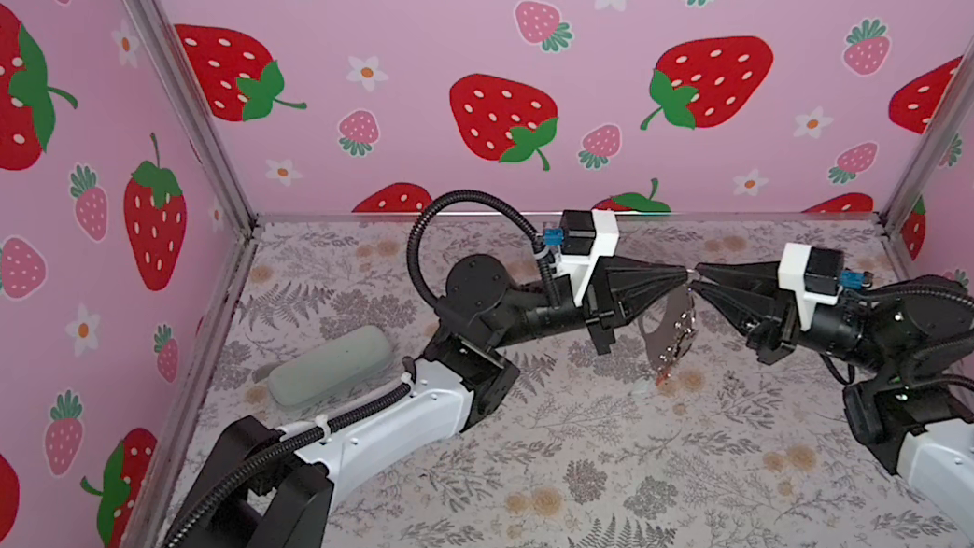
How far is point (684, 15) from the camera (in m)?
0.98
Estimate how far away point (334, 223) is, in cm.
123.6
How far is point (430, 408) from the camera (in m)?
0.58
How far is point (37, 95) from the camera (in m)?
0.76
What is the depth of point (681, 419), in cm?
98.8
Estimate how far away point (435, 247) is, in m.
1.20
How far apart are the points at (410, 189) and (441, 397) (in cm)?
71.4
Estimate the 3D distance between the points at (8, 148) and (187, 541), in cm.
51.7
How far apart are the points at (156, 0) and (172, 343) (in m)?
0.49
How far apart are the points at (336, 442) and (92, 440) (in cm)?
52.1
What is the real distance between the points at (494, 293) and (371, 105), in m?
0.63
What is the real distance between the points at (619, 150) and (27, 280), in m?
0.85
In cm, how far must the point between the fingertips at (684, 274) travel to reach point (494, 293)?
19.3
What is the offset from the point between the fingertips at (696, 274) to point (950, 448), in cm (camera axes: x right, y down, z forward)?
17.7, 14.2, -11.5
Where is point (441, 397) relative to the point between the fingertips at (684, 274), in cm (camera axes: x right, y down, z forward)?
-22.6, 10.9, -6.1
